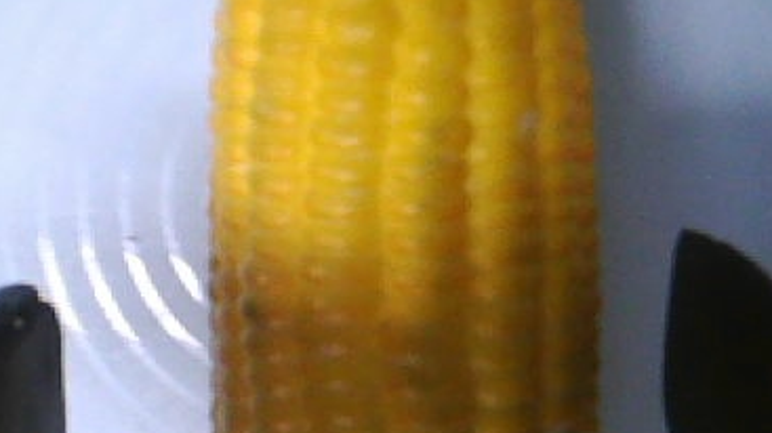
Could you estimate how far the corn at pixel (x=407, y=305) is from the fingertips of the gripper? 0.015 metres.
